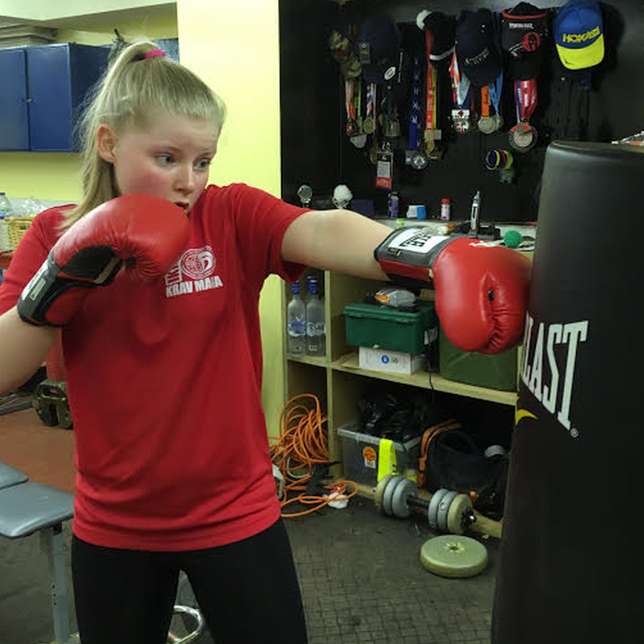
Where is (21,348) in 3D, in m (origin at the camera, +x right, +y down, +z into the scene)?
(-0.46, 0.04, 1.21)

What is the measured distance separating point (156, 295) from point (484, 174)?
238cm

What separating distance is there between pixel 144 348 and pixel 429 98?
2.45 metres

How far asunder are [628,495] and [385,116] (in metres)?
3.04

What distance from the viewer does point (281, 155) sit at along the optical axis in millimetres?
3387

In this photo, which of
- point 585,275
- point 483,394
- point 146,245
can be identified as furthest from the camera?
point 483,394

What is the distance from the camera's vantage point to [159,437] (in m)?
1.28

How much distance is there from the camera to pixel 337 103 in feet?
12.0

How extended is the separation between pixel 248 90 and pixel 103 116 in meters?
2.26

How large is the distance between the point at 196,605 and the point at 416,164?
207 cm

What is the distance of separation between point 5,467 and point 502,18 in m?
2.42

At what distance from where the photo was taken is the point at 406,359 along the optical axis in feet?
10.6

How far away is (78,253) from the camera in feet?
3.83

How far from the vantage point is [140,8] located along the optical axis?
14.7 feet

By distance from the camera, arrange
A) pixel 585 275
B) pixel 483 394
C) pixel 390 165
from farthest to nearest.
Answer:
pixel 390 165 > pixel 483 394 > pixel 585 275

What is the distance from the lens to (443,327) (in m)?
0.99

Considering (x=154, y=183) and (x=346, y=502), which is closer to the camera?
(x=154, y=183)

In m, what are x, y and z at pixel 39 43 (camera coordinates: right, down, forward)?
(-1.80, -1.78, 5.05)

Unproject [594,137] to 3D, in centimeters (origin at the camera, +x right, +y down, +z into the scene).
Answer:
(105, -71, 307)

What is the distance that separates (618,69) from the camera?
9.72 feet

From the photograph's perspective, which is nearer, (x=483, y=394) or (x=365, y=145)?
(x=483, y=394)

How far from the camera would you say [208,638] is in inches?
94.3

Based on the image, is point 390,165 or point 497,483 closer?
point 497,483
